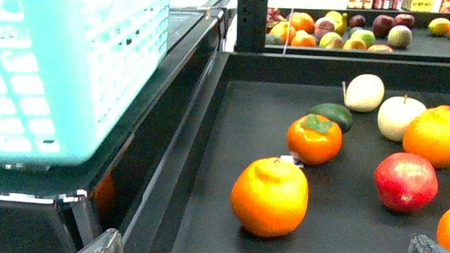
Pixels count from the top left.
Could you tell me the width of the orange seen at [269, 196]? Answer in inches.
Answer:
4.0 inches
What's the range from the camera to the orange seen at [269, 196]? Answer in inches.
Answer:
16.9 inches
